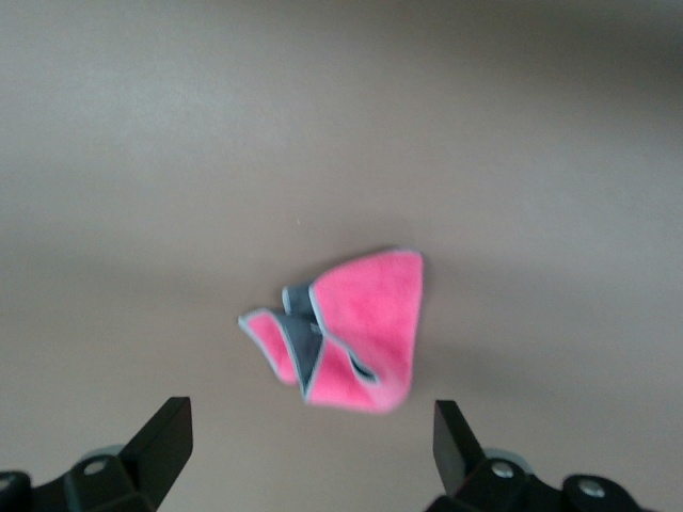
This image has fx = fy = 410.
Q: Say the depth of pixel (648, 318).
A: roughly 39.8 cm
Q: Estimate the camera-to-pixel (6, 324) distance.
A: roughly 39.4 cm
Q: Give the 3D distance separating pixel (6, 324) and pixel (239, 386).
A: roughly 23.1 cm
